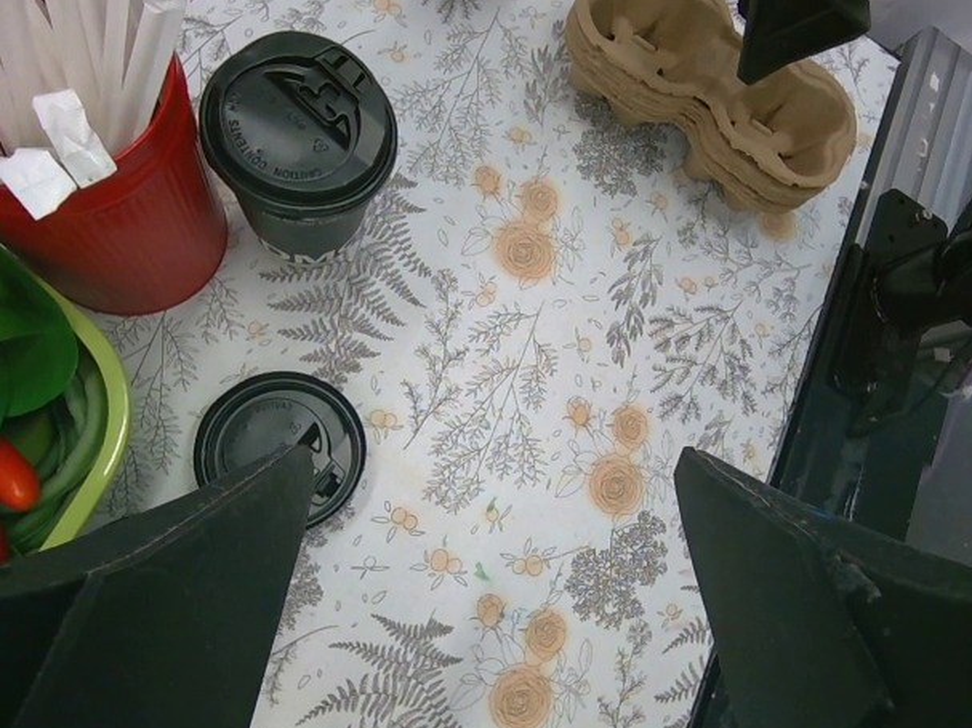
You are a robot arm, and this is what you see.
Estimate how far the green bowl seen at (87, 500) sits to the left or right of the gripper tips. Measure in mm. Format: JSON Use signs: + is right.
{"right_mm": -176}
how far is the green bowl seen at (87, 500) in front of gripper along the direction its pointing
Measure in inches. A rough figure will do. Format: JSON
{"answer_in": 2}
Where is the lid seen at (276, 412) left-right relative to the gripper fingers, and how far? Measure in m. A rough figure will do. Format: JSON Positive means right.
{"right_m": -0.13}
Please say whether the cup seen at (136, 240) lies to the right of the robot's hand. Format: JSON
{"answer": false}
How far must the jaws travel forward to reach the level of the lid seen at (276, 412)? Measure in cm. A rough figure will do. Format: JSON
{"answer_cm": 14}
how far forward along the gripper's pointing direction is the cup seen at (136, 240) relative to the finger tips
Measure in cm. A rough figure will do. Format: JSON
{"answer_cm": 15}
